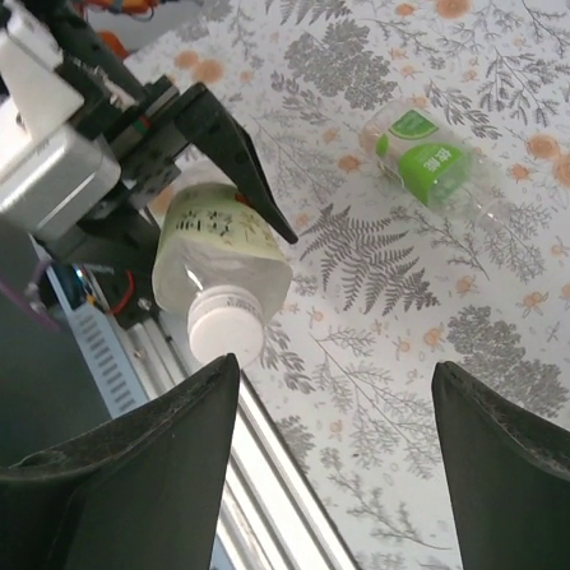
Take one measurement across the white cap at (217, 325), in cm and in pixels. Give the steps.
Real size ≈ 2.9 cm
Edges: (188, 325), (264, 325)
Size in pixels = 264 − 188 = 76 px
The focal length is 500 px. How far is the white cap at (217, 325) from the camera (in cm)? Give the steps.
Depth = focal length × real size ÷ size in pixels = 500 × 2.9 ÷ 76 = 19.1 cm
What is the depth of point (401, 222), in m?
0.506
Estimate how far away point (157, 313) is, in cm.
52.5
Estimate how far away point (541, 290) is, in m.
0.458
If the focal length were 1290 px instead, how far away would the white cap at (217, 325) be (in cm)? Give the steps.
Depth = focal length × real size ÷ size in pixels = 1290 × 2.9 ÷ 76 = 49.2 cm
